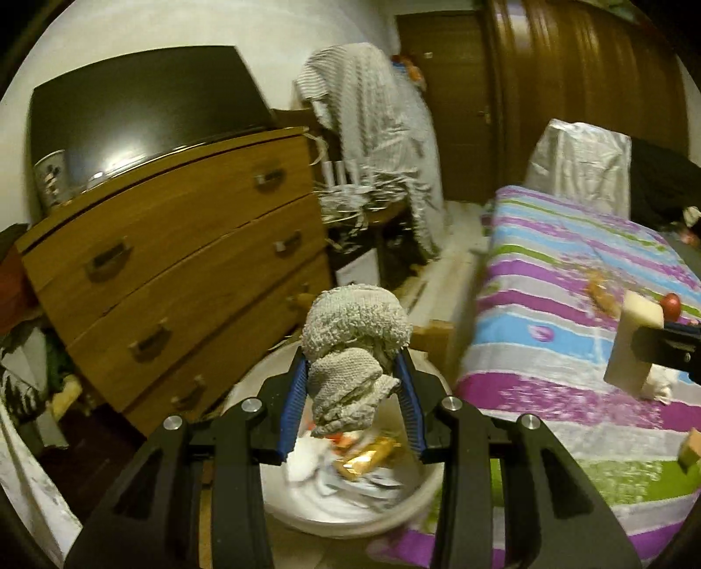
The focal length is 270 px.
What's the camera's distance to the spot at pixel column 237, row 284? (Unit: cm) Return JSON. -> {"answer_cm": 60.7}
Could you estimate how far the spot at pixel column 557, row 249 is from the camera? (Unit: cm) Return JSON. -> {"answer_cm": 55.0}
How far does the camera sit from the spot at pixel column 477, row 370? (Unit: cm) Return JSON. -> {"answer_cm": 32.4}
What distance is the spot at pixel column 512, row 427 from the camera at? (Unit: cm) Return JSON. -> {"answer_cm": 6.4}
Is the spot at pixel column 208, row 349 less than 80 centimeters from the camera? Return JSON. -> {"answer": true}
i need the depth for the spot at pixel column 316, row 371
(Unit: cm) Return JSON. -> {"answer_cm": 9.9}
